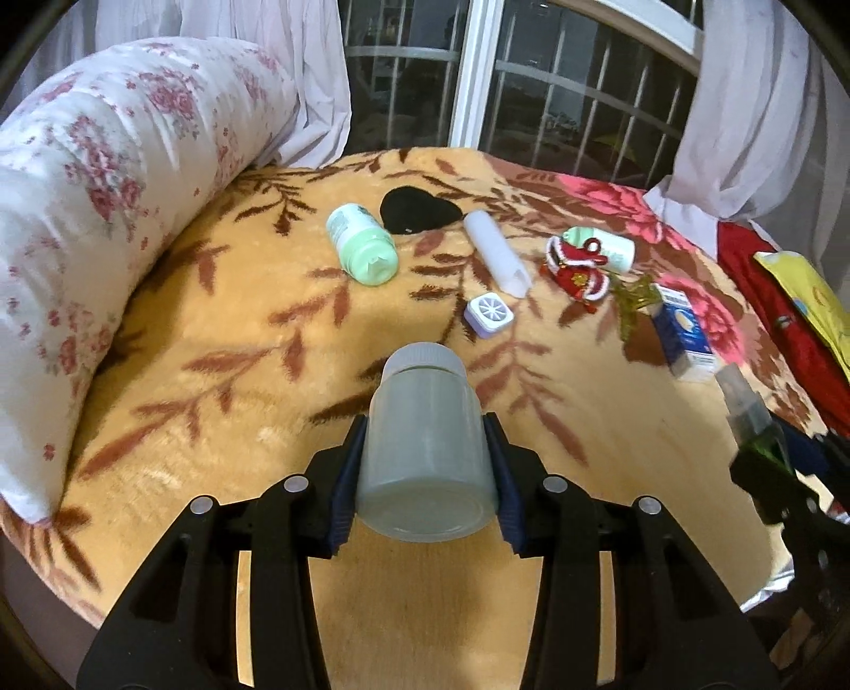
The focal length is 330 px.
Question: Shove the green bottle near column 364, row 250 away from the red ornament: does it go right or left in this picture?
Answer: Left.

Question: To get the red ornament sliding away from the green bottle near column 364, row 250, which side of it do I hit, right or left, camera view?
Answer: Left.

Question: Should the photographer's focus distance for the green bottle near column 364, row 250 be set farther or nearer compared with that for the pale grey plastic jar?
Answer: Farther.

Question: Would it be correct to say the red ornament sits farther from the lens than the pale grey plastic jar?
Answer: Yes.

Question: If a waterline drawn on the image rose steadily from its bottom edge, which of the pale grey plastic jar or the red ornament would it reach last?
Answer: The red ornament.

